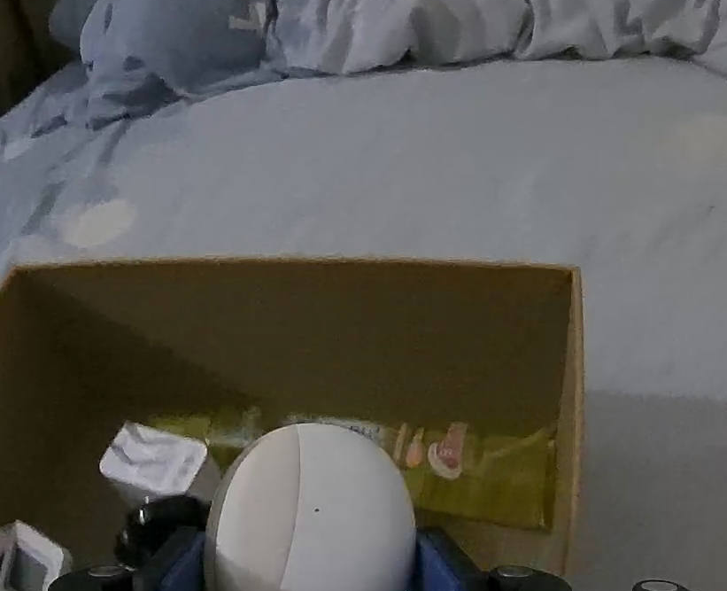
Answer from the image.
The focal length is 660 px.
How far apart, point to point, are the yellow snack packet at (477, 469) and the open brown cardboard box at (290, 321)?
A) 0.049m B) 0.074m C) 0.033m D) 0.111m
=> D
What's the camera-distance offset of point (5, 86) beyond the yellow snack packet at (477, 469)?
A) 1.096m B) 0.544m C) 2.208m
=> A
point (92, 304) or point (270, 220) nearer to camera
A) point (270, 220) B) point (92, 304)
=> B
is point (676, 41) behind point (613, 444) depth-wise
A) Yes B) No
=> A
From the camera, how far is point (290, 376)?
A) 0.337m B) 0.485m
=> A
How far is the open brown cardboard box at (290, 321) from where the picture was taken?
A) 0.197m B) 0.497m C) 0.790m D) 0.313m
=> D
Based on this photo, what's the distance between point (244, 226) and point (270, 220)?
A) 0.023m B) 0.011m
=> A
